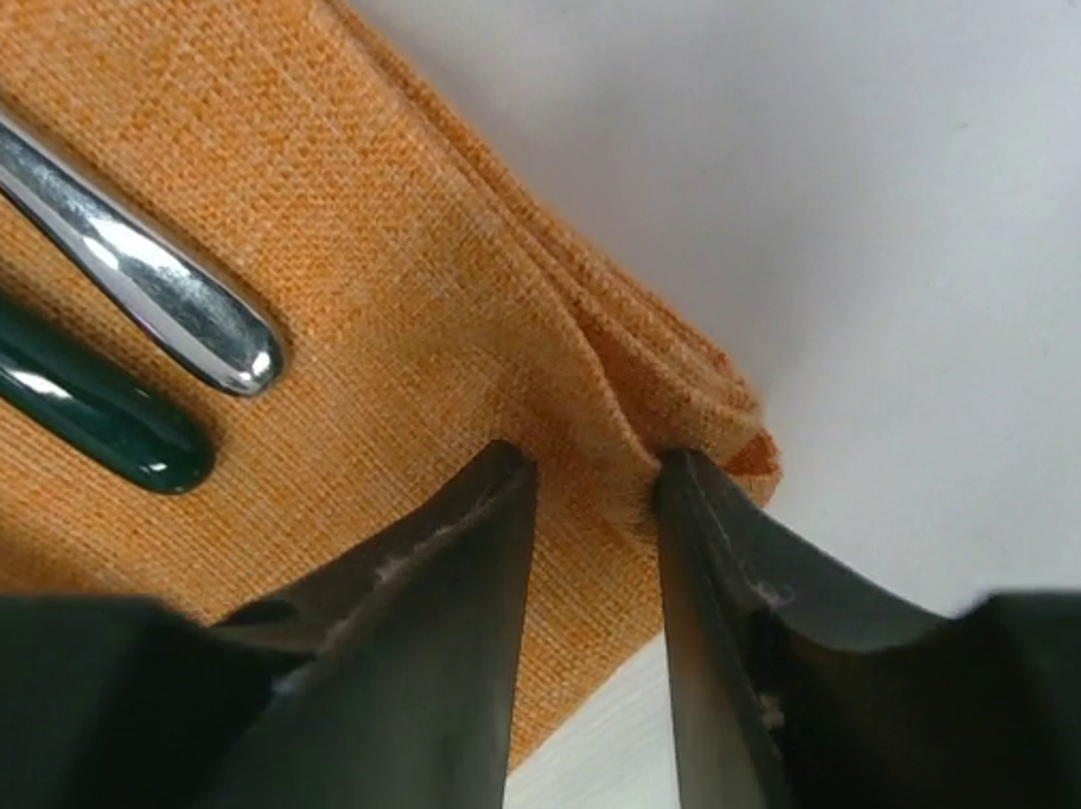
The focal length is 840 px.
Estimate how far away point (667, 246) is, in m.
0.16
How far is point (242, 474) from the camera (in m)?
0.15
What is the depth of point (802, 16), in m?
0.15
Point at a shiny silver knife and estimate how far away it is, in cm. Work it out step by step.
Location: (178, 302)
Edges: (69, 256), (116, 198)
Size in pixels = sqrt((116 - 69)^2 + (256 - 198)^2) = 75 px
True size ≈ 1.2 cm
Distance from the camera = focal length * true size / size in pixels = 840 * 1.2 / 75 = 13.4 cm
